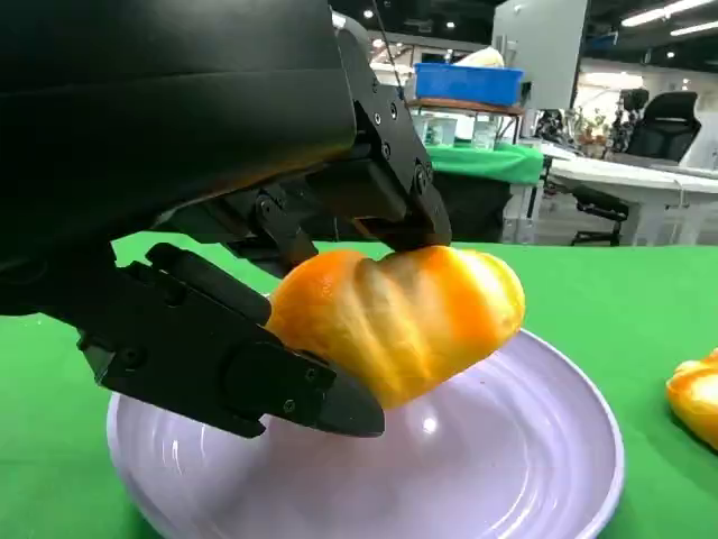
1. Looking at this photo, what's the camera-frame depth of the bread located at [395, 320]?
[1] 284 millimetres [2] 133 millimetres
2
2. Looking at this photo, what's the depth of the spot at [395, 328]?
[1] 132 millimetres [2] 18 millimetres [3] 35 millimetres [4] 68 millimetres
1
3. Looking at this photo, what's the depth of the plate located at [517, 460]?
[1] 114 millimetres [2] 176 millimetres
2
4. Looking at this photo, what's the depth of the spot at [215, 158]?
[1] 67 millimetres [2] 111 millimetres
1
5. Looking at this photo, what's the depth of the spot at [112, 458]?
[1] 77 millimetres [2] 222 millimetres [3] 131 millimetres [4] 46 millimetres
3
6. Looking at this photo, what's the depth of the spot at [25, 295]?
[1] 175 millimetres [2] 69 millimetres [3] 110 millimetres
2
